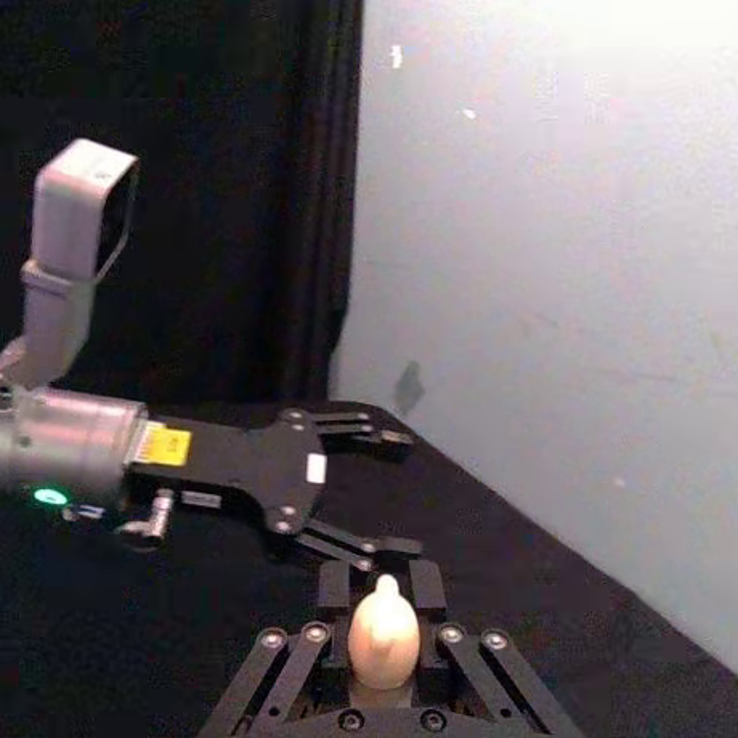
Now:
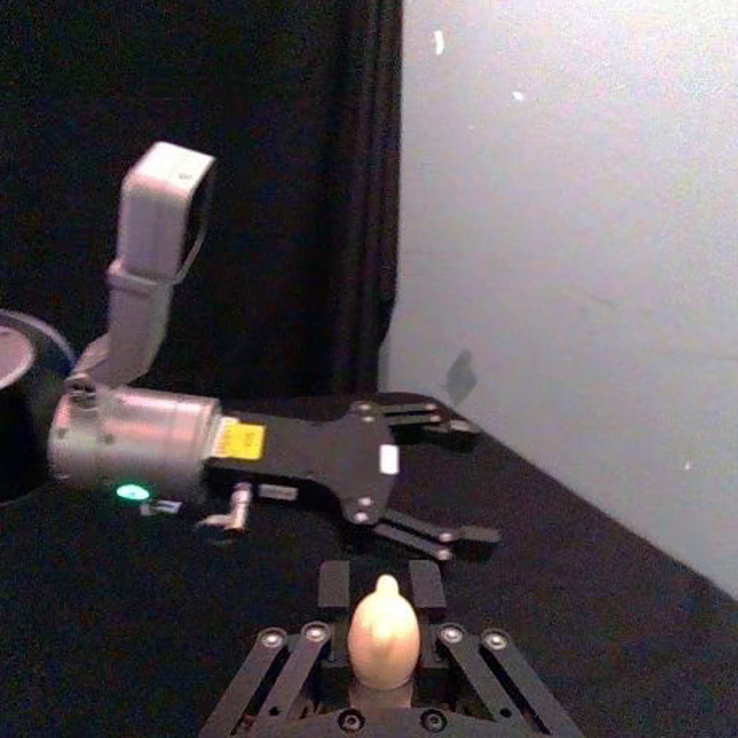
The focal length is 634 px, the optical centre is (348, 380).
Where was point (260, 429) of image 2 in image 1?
[186, 434]
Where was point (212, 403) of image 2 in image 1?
[136, 407]
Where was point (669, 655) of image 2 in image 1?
[592, 668]
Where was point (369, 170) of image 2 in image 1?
[325, 180]
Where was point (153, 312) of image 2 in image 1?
[71, 312]
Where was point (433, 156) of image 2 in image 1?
[388, 168]
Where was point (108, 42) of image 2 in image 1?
[61, 36]
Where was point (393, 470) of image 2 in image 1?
[320, 480]
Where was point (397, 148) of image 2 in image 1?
[353, 159]
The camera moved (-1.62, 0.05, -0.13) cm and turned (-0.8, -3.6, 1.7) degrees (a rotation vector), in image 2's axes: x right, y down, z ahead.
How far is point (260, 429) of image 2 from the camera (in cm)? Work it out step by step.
In image 1: (186, 434)
Lens distortion: small
With the camera's turn undone = (186, 434) rotated by (0.8, 3.6, -1.7) degrees = (229, 429)
Shift in x = 229 - 260 = -31 px
Pixels from centre = 229 - 348 = -119 px
Depth = (focal length × move right - pixels from centre × move ahead) / shift = (634 × (-1.62) - (-119) × (-0.13)) / (-31) = (-1027.08 - 15.47) / (-31) = -1042.55 / (-31) = 33.6 cm
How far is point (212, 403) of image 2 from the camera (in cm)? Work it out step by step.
In image 1: (136, 407)
Lens distortion: small
With the camera's turn undone = (136, 407) rotated by (0.8, 3.6, -1.7) degrees = (180, 403)
Shift in x = 180 - 212 = -32 px
Pixels from centre = 180 - 348 = -168 px
Depth = (focal length × move right - pixels from centre × move ahead) / shift = (634 × (-1.62) - (-168) × (-0.13)) / (-32) = (-1027.08 - 21.84) / (-32) = -1048.92 / (-32) = 32.8 cm
